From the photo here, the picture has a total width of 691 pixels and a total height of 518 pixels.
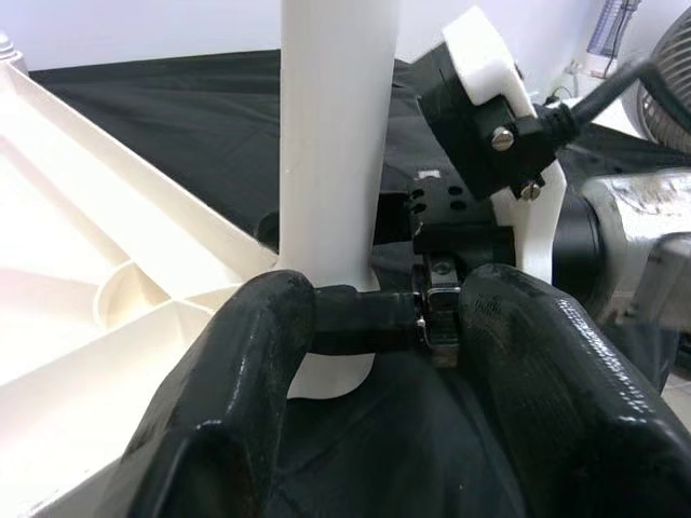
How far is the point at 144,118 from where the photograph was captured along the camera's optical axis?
1.265 feet

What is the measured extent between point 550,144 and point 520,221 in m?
0.028

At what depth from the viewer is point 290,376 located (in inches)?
3.29

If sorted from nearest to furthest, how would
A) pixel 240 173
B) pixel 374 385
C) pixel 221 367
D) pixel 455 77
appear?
pixel 221 367 → pixel 455 77 → pixel 374 385 → pixel 240 173

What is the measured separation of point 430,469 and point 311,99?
138 millimetres

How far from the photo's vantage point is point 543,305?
0.070 meters

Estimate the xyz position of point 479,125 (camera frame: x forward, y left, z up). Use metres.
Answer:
(0.116, -0.035, 0.035)

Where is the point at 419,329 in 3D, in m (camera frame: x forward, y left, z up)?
(0.131, -0.021, -0.021)

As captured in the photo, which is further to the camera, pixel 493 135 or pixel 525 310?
pixel 493 135

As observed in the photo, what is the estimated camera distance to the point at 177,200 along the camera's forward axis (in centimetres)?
22.9

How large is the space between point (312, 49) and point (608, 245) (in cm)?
11.4

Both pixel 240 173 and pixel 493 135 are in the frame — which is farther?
pixel 240 173

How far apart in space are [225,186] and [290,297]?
236 mm

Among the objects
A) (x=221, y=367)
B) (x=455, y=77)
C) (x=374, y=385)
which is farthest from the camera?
(x=374, y=385)

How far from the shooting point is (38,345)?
0.551 ft

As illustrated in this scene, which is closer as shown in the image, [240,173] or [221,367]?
[221,367]

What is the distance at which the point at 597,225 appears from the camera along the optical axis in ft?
0.492

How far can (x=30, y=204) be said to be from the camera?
0.252 metres

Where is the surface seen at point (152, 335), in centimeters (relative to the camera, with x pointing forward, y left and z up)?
(15.6, 7.0, -2.7)

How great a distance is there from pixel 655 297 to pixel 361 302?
10.0 cm

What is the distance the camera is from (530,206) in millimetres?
130

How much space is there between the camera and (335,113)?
12.6cm

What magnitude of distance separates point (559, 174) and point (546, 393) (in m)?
0.081
